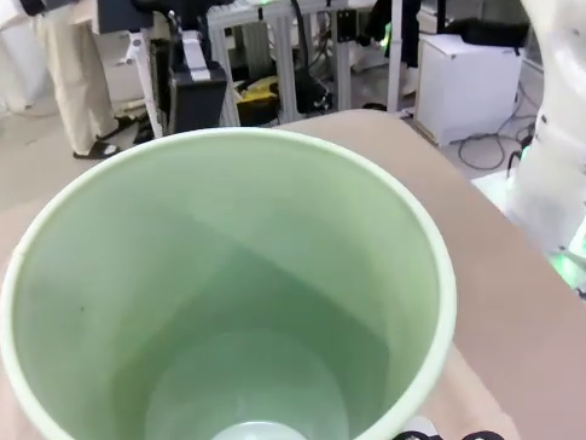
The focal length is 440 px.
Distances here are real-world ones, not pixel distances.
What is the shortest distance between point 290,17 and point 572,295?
1640 mm

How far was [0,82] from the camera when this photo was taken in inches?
105.22

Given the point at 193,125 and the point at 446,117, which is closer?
the point at 193,125

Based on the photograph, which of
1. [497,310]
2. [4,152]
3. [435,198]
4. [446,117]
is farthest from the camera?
[4,152]

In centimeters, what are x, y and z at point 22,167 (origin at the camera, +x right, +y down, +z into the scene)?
(-158.9, -33.1, 223.8)

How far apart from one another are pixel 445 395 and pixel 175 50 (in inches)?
10.22

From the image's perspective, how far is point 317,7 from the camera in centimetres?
167.0

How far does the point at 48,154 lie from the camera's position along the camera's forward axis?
2.304m

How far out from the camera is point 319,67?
230.0 cm

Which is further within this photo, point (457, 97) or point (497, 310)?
point (457, 97)

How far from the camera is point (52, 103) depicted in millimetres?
2851

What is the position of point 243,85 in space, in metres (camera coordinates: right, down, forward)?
(-0.251, -0.694, 2.175)

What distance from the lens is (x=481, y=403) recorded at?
0.260 meters

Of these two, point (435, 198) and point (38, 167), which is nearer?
point (435, 198)

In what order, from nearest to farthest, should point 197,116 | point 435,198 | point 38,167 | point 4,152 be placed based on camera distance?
point 197,116 → point 435,198 → point 38,167 → point 4,152

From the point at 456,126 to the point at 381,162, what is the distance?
1756 millimetres

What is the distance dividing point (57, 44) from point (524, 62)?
3.121m

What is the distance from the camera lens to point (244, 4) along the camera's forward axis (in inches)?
64.93

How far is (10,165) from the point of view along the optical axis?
227.9 centimetres

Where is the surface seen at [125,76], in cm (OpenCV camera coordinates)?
(-121.2, -105.6, 292.7)

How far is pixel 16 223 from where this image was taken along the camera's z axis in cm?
44.4

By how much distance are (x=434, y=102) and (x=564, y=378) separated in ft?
6.261

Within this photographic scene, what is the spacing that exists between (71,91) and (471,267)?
211.2 cm
